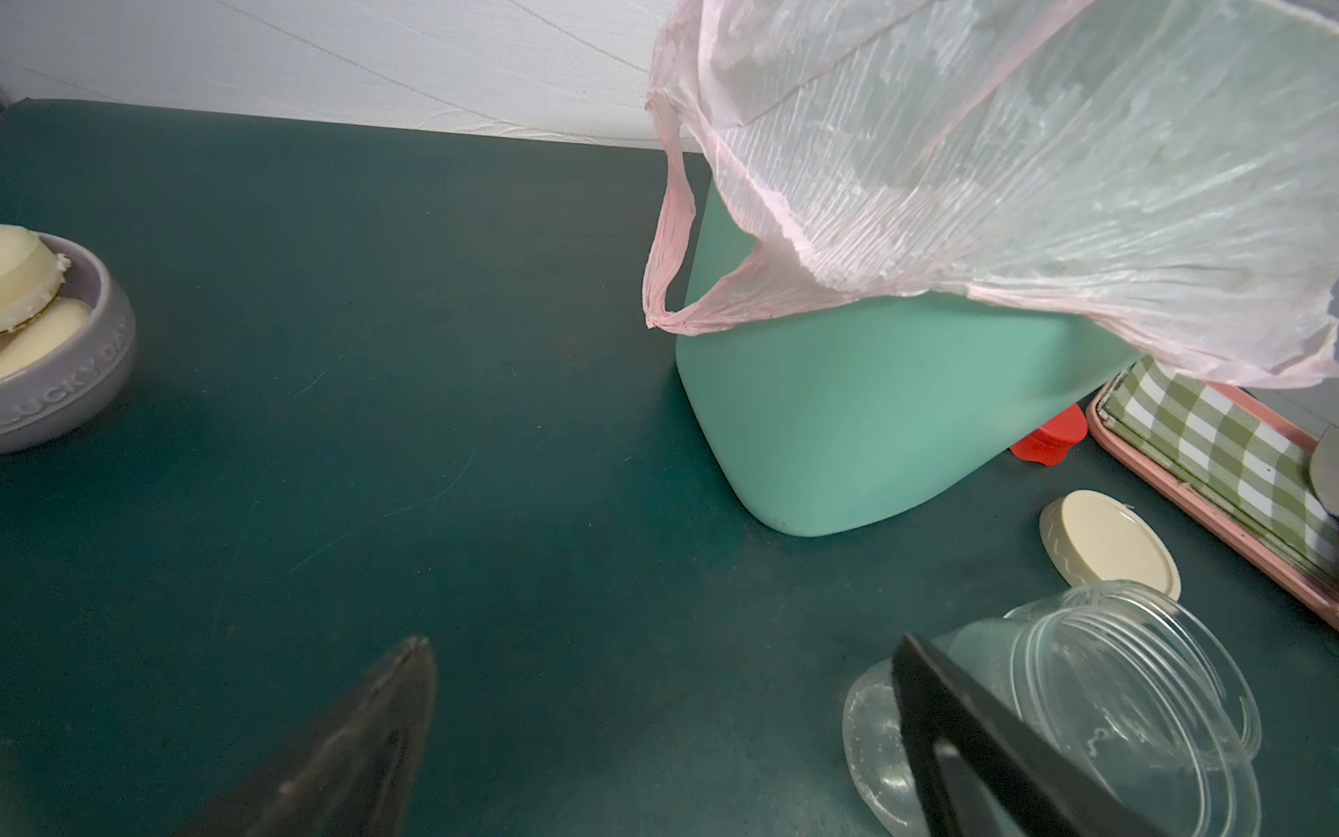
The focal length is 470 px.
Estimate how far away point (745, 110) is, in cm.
15.9
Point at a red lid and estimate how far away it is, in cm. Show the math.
Position in the image: (1048, 443)
Edges: (1026, 461), (1085, 420)
Size in pixels = sqrt((1085 - 1026)^2 + (461 - 420)^2) = 72 px
Actual size: about 5.5 cm
Depth = focal length * actual size / size in pixels = 470 * 5.5 / 72 = 35.9 cm
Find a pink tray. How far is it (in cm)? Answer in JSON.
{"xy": [1188, 501], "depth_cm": 37.2}
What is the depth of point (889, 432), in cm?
20.2
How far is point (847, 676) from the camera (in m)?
0.26
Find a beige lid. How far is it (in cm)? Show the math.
Position in the image: (1104, 545)
Edges: (1040, 532), (1167, 549)
Size in pixels = sqrt((1167 - 1040)^2 + (549 - 532)^2) = 128 px
Actual size: about 8.4 cm
Depth = focal length * actual size / size in pixels = 470 * 8.4 / 128 = 30.8 cm
